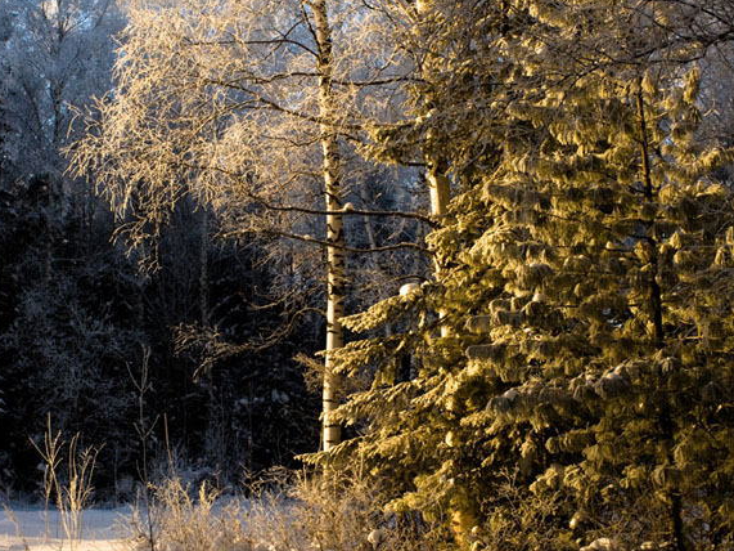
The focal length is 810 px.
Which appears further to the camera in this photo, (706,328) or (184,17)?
(184,17)

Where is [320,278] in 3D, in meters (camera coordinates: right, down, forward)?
(-0.49, 0.03, 8.46)

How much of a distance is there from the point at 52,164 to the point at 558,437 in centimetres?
1681

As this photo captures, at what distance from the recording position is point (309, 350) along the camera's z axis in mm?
20031

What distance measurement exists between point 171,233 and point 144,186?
11.5 m

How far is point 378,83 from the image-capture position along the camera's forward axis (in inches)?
294

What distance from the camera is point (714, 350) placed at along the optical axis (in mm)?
4983

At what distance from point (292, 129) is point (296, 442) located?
37.4 feet

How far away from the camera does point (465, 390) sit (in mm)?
5535

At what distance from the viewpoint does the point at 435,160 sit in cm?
649

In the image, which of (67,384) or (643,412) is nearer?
(643,412)

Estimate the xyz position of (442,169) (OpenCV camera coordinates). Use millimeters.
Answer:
(634, -898, 6858)

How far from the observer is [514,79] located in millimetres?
5116

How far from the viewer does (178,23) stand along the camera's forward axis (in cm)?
788

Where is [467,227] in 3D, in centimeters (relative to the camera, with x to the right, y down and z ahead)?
(71, -35, 586)

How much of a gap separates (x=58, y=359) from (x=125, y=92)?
31.5ft

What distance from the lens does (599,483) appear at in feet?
16.8

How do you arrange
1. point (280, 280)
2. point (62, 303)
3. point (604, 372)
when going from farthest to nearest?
1. point (62, 303)
2. point (280, 280)
3. point (604, 372)

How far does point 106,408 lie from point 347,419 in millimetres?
12009

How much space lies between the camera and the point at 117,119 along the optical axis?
784 centimetres

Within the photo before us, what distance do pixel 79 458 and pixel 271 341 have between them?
9818 mm

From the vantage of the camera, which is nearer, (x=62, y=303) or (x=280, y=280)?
(x=280, y=280)

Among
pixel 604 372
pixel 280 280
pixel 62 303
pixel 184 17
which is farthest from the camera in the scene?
pixel 62 303
